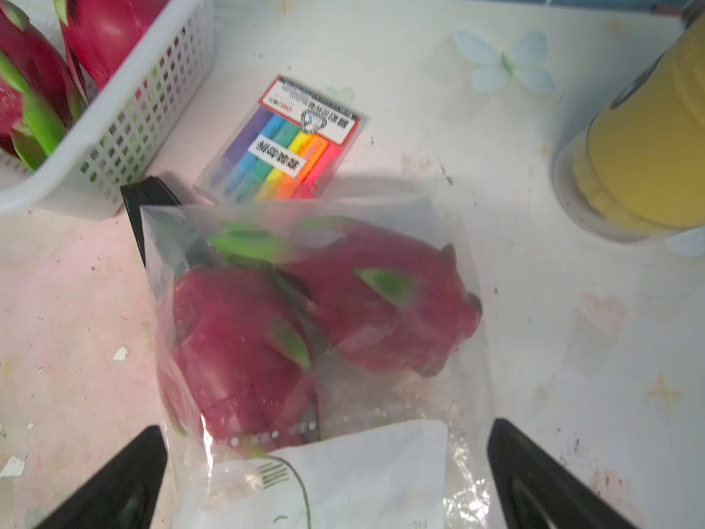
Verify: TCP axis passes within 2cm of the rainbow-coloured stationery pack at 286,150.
No.
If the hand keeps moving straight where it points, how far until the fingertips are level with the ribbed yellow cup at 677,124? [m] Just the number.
0.158
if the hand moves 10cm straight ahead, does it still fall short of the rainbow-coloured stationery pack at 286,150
Yes.
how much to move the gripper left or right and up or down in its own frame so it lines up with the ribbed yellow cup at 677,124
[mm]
227 right, 62 up
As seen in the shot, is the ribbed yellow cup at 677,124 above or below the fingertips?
Above.
